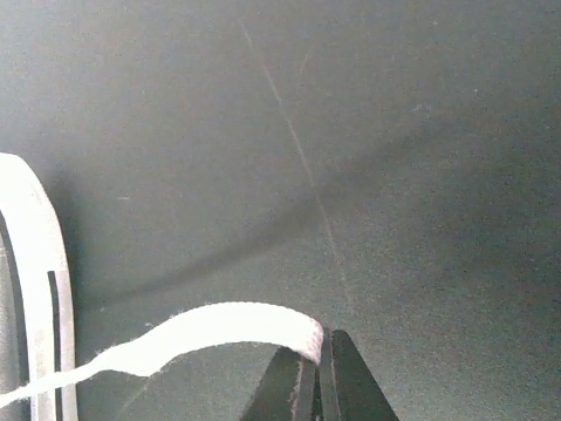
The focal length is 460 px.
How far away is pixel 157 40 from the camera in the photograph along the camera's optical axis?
0.725 feet

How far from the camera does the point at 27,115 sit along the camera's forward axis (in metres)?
0.317

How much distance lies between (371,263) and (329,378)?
68mm

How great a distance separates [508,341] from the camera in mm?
108

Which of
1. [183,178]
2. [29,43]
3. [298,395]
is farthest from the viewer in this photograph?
[29,43]

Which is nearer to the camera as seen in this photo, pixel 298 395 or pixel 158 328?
pixel 298 395

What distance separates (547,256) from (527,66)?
0.047 meters

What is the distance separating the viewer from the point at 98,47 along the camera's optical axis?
0.260m

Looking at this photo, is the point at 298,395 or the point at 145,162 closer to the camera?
the point at 298,395

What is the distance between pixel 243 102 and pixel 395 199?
0.077 meters

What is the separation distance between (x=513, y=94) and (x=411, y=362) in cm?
7.6

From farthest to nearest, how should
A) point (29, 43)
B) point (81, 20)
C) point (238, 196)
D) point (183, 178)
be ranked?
point (29, 43) > point (81, 20) > point (183, 178) > point (238, 196)

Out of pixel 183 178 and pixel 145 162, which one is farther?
pixel 145 162

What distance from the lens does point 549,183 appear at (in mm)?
105

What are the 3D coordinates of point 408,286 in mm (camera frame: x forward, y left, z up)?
(126, -36, -21)

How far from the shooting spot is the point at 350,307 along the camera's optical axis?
138 millimetres

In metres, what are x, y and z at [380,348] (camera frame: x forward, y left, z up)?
(0.130, -0.028, -0.039)

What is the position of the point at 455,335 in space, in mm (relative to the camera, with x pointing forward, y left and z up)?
(117, -45, -32)

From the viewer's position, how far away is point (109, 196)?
23.5 cm

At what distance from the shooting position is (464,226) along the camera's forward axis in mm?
118

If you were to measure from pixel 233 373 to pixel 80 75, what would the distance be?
0.657 feet

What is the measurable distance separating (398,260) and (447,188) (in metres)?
0.025

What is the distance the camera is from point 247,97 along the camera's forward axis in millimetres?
176
